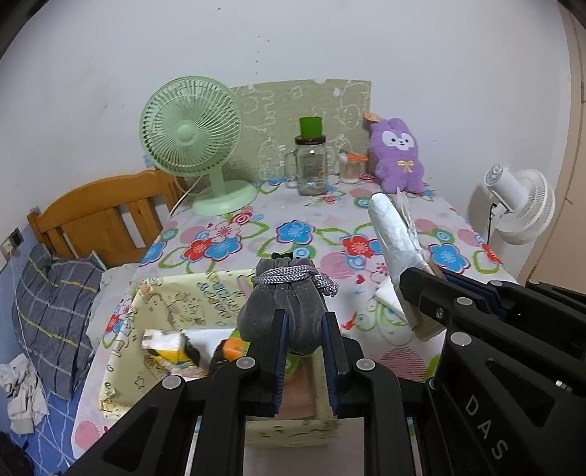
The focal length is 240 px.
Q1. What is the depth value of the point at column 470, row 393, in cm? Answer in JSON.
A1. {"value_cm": 3.9}

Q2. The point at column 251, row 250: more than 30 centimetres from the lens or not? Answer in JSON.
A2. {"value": true}

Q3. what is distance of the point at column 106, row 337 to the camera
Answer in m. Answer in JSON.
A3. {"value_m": 0.273}

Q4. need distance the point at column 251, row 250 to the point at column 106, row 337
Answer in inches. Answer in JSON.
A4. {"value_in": 11.7}

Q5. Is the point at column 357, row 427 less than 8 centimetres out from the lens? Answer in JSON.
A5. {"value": false}

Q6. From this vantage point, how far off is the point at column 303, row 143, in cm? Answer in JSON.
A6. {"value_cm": 50.6}

